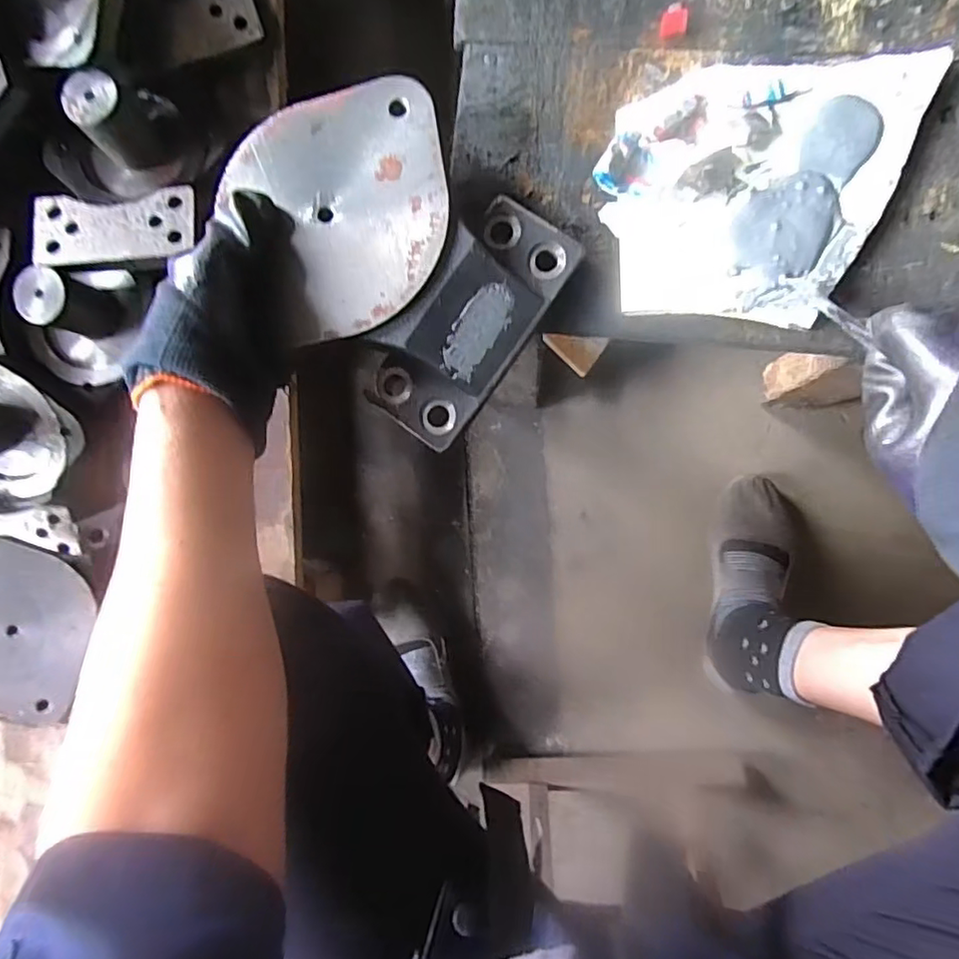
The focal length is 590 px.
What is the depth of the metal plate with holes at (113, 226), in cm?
50.2
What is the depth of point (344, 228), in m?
0.33
